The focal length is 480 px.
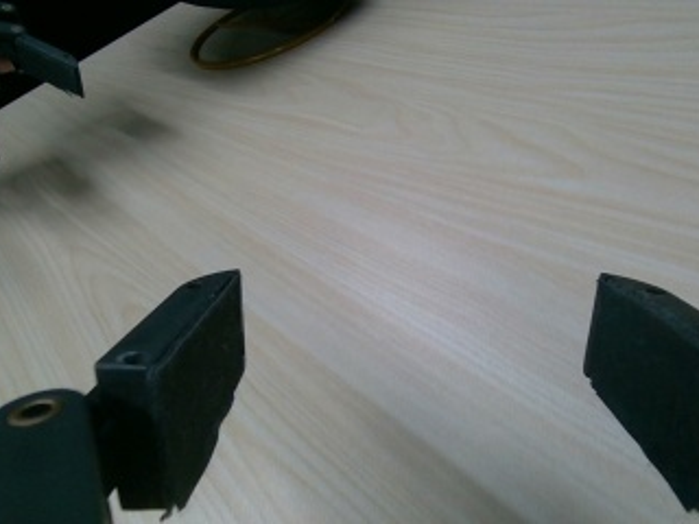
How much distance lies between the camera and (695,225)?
0.540ft

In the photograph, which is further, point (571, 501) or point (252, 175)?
point (252, 175)

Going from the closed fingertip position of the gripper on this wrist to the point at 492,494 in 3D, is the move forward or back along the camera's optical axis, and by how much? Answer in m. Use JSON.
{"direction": "forward", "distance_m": 0.019}

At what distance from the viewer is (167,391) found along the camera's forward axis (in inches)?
2.61

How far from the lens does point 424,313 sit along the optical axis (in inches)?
7.02

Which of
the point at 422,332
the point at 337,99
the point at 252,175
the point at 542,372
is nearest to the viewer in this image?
the point at 542,372

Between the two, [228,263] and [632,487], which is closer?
[632,487]

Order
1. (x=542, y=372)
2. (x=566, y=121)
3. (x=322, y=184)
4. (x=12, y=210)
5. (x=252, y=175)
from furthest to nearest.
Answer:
(x=12, y=210) > (x=252, y=175) > (x=322, y=184) > (x=566, y=121) > (x=542, y=372)

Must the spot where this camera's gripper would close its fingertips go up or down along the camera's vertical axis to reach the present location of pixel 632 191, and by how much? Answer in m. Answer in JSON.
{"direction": "up", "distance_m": 0.035}

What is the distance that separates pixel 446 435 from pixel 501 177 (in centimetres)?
12.1

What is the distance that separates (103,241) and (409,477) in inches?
9.10

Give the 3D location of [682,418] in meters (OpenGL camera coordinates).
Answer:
(0.051, -0.024, -0.070)

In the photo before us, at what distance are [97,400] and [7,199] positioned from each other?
38.3cm

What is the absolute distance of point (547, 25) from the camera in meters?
0.29

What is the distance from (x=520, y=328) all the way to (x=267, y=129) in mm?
219

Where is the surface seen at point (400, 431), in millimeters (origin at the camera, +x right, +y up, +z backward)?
(17, -54, -152)

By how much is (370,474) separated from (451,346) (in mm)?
51

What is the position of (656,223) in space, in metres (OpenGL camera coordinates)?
(0.114, 0.014, -0.171)

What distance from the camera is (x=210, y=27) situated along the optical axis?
484 mm

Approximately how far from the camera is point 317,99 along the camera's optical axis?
32.0 centimetres

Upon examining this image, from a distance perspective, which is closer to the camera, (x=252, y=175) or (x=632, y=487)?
(x=632, y=487)

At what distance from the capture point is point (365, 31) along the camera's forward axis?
0.37m

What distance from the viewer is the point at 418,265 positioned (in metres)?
0.20

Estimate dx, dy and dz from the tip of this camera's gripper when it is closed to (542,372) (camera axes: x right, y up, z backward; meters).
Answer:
(0.048, -0.029, -0.037)

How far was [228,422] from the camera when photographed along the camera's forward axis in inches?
6.87

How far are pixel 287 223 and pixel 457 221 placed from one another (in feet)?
0.28

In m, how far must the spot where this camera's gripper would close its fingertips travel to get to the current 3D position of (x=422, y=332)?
0.07
